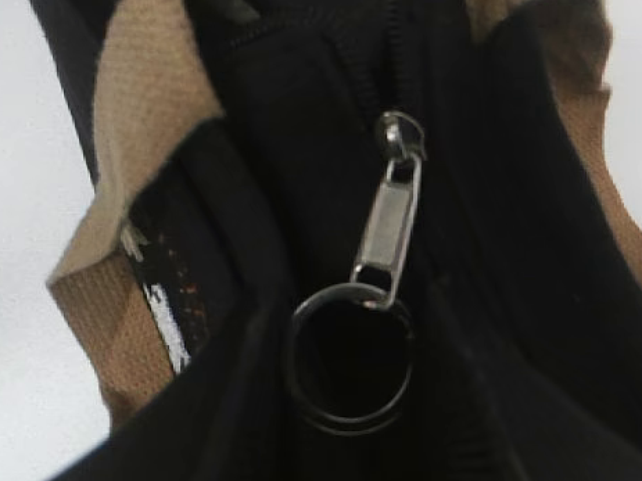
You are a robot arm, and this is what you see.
> Please tell me the depth of pixel (118, 92) as seen from the camera. [centimeters] Answer in JSON.
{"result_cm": 12.8}
> Would you say pixel (57, 434) is behind pixel (262, 377), depth-wise, from the camera's view? Answer in JSON.
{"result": true}
> Can you tell if pixel (79, 413) is more than 73 cm away from the camera? Answer in JSON.
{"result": false}
> Please identify which of pixel (318, 65) and pixel (70, 480) is nearest the camera. Answer in JSON.
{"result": "pixel (70, 480)"}
> From pixel (70, 480), how far is pixel (118, 92)? [centimeters] Answer in JSON.
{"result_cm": 7.8}
> Find the depth of pixel (241, 327). [centimeters] Answer in JSON.
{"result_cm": 10.3}
> If you stretched a string from pixel (79, 413) straight to pixel (241, 327), how long would it be? [centimeters] Answer in JSON.
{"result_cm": 22.7}
